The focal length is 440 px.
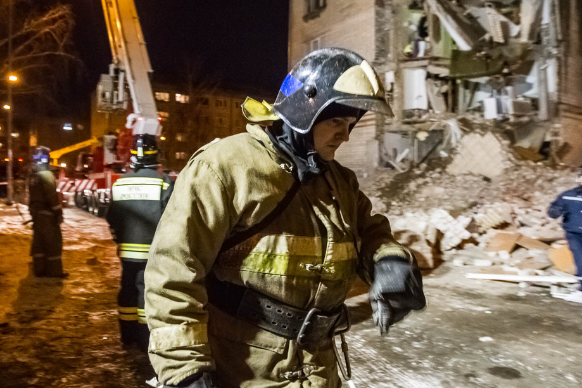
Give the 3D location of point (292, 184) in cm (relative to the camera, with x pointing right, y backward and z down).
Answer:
(0, -170, -4)

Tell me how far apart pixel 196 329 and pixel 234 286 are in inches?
10.1

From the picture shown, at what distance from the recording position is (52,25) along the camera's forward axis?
1498cm

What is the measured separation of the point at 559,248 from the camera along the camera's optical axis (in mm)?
7766

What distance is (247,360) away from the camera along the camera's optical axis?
5.40 ft

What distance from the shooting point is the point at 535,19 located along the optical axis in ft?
55.0

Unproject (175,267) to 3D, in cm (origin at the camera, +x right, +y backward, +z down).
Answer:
(-39, -144, 24)

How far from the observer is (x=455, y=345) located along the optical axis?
4844 mm

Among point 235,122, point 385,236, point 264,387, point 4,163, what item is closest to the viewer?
point 264,387

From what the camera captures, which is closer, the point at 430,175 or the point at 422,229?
the point at 422,229

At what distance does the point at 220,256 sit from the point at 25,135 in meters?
46.8

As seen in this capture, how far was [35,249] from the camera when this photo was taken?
255 inches

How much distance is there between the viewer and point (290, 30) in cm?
2341

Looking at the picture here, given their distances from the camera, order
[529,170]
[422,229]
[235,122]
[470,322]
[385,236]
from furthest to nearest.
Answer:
1. [235,122]
2. [529,170]
3. [422,229]
4. [470,322]
5. [385,236]

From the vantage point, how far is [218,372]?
1691mm

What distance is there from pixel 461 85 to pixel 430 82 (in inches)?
66.9

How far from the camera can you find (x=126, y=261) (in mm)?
4085

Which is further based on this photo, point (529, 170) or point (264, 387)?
point (529, 170)

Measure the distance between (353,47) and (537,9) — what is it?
22.6ft

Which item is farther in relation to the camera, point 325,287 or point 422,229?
point 422,229

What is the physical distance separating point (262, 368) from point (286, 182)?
70 centimetres

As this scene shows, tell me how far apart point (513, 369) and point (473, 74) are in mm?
15377

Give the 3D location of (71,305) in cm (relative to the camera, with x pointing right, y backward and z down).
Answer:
(-283, -548, 144)
